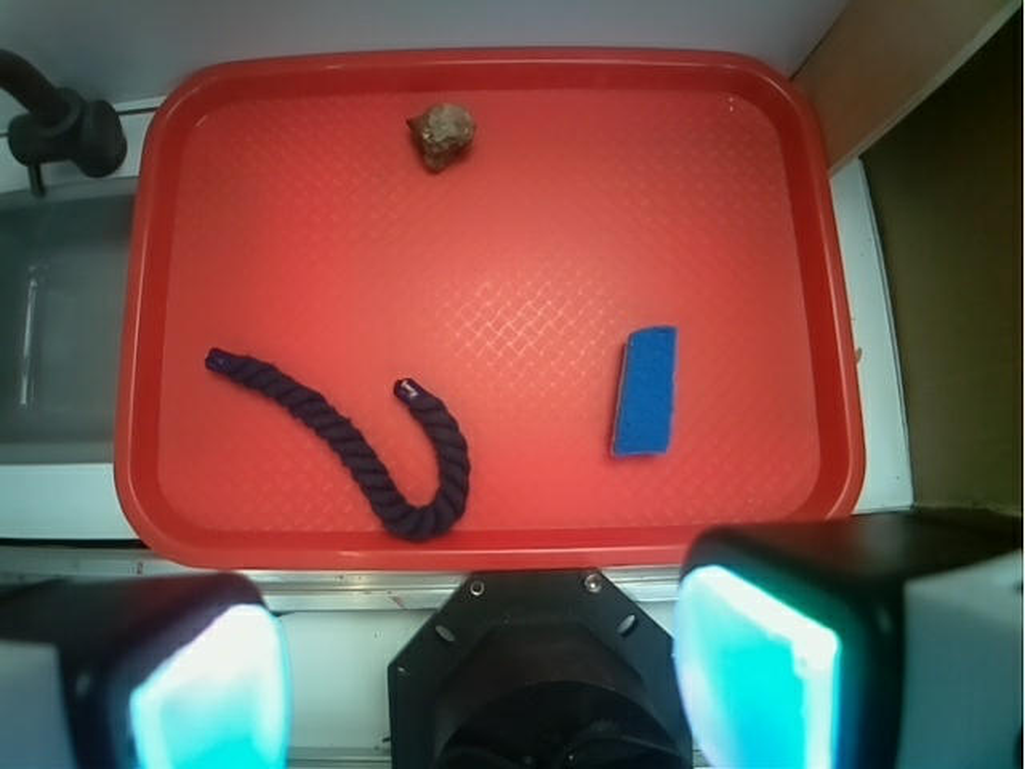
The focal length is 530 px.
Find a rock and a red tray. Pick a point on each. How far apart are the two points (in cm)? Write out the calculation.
Rock: at (444, 136), depth ~ 29.2 cm
Red tray: at (479, 481), depth ~ 28.9 cm
Gap in the image plane ~ 19.2 cm
Depth gap = 29.2 - 28.9 = 0.3 cm
Distance = sqrt(gap in the image plane**2 + depth gap**2) = sqrt(19.2**2 + 0.3**2) = 19.2 cm
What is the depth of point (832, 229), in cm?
29.4
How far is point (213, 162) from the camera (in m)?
0.314
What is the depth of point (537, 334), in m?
0.302
